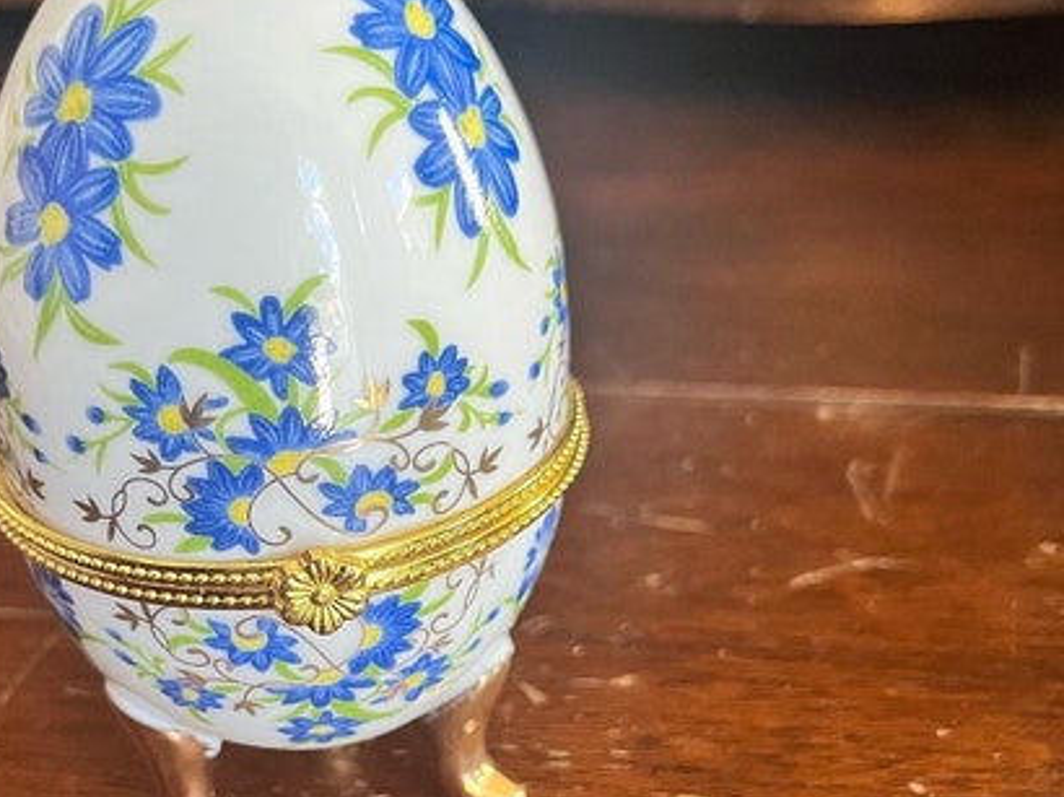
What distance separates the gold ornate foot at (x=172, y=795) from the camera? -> about 299mm
